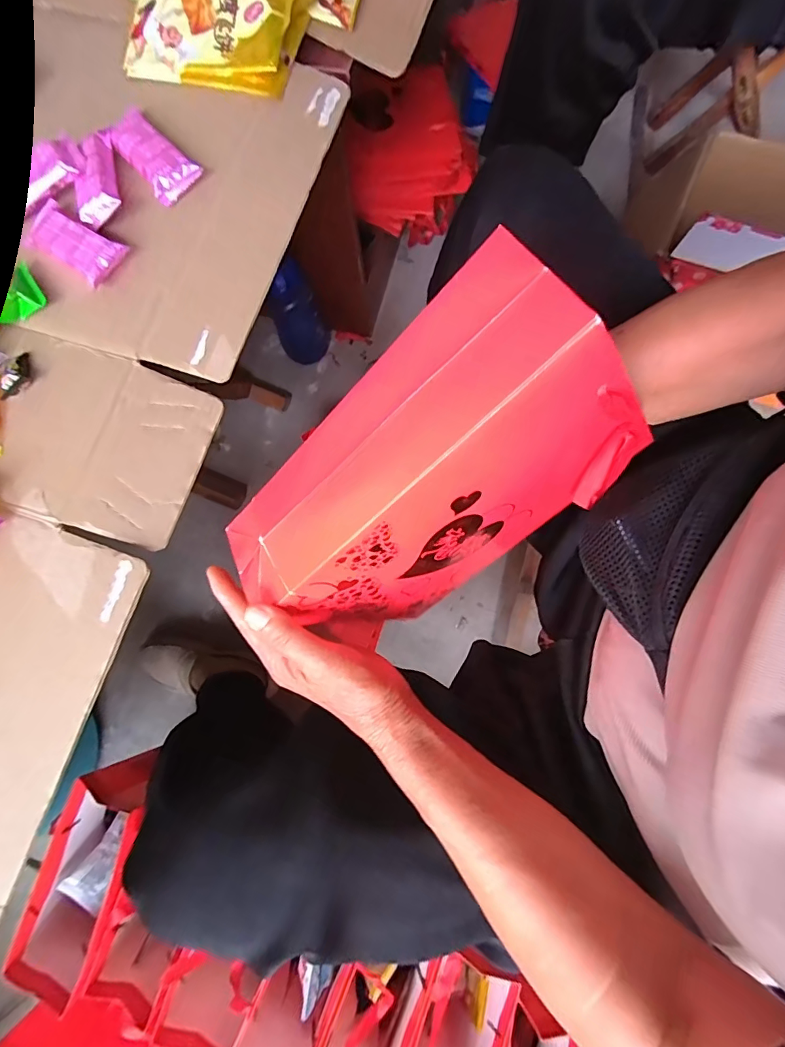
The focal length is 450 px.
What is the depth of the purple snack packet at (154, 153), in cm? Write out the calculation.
Edge pixels: (119, 120), (188, 191)
Real size: about 8.5 cm
Apparent size = sqrt((188 - 119)^2 + (191 - 120)^2) = 99 px
Distance = focal length * real size / apparent size = 450 * 8.5 / 99 = 38.6 cm
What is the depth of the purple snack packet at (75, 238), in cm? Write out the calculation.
Edge pixels: (32, 218), (114, 271)
Real size: about 8.0 cm
Apparent size = sqrt((114 - 32)^2 + (271 - 218)^2) = 98 px
Distance = focal length * real size / apparent size = 450 * 8.0 / 98 = 36.7 cm
